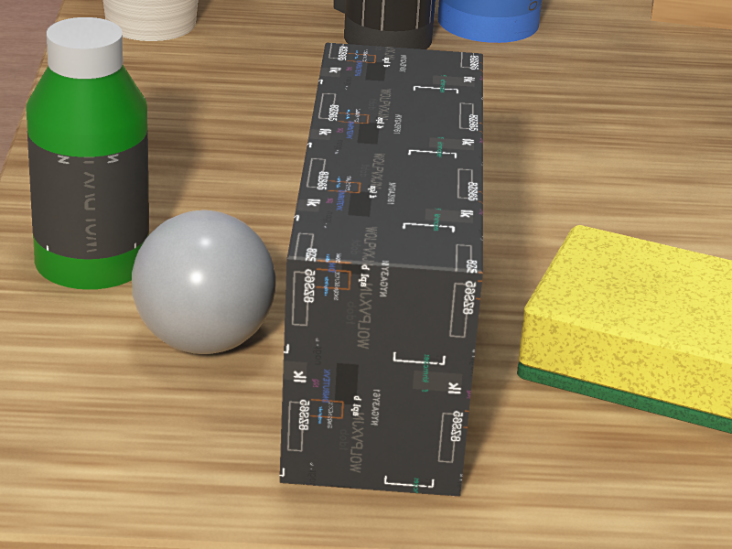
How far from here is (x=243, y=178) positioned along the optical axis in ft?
2.771

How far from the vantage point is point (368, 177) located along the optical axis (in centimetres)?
65.2

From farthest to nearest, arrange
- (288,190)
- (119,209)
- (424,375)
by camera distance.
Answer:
(288,190)
(119,209)
(424,375)

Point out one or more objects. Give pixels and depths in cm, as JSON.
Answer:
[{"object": "box", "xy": [385, 273], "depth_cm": 60.4}]

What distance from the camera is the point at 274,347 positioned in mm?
729

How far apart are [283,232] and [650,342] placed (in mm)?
192

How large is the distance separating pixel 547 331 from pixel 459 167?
81mm

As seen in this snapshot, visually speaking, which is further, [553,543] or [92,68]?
[92,68]

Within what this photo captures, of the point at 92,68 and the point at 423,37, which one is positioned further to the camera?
the point at 423,37

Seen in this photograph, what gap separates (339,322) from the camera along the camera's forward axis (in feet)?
2.021

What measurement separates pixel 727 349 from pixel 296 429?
169mm

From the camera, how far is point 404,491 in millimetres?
653

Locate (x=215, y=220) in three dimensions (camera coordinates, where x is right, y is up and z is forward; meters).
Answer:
(-0.058, 0.021, 0.700)

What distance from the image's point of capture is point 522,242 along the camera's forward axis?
80.8cm

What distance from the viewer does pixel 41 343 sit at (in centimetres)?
72.2

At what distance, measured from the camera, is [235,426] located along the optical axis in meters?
0.682

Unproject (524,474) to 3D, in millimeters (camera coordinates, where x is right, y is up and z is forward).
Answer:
(59, -74, 667)

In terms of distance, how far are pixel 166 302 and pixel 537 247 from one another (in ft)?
0.632
